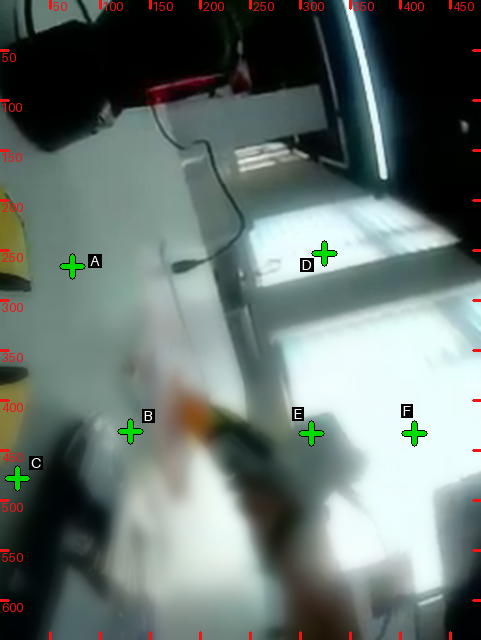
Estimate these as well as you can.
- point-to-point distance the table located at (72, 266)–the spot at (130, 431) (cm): 13.6
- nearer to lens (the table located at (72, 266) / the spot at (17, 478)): spot at (17, 478)
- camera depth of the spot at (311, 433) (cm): 34.5
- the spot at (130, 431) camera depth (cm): 29.6
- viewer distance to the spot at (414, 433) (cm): 162.0
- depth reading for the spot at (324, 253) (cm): 327.7
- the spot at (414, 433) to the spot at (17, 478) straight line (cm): 177.9
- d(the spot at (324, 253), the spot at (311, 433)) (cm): 307.6
